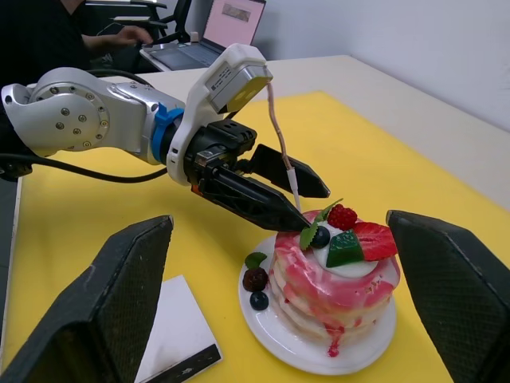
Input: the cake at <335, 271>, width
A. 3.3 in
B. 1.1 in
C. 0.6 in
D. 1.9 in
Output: A
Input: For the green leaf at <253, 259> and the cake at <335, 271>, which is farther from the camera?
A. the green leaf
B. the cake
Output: A
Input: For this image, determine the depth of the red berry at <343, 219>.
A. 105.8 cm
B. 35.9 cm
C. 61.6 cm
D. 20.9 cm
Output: D
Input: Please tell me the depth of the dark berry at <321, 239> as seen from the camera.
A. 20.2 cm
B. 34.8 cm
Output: A
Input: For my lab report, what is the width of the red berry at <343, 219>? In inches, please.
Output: 0.7 in
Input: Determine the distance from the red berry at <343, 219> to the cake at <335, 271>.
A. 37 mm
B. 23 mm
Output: A
